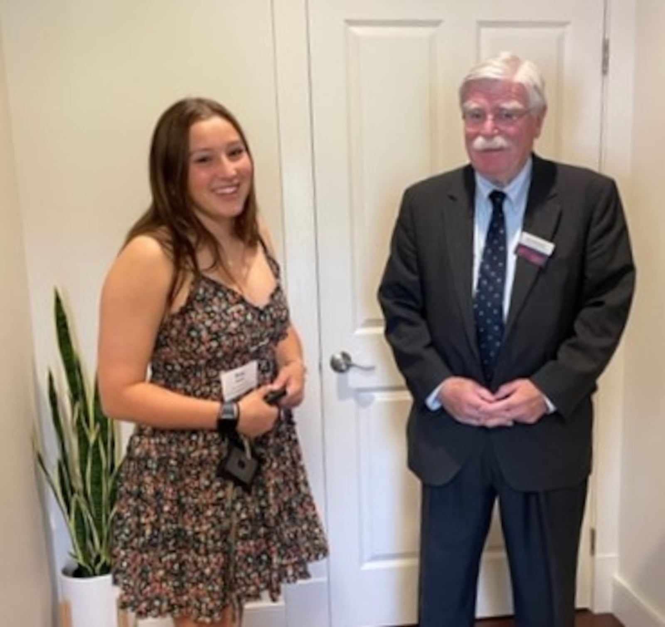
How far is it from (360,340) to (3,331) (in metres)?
1.05

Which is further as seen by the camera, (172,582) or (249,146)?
(249,146)

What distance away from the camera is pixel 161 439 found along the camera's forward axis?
160 cm

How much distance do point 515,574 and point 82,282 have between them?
148 cm

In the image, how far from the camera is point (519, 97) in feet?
5.56

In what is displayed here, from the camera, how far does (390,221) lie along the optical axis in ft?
7.69

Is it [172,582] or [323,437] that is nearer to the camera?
[172,582]

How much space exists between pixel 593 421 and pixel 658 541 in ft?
1.57

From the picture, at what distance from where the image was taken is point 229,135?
157cm

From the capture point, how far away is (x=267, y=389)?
1.65m

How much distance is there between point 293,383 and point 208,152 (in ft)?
1.81

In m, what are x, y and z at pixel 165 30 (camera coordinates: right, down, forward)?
(-0.48, -0.82, 2.16)

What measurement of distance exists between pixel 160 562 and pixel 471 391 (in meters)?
0.78

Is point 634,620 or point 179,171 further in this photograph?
point 634,620

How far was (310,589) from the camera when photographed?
8.13 ft

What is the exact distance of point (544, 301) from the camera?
1.73m

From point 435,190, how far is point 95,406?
1.14m

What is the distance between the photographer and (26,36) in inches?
83.4

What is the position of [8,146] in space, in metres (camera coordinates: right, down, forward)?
(-0.92, -0.47, 2.12)

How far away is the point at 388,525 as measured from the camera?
2.50 metres

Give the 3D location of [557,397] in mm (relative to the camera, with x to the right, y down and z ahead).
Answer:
(512, 191, 1706)
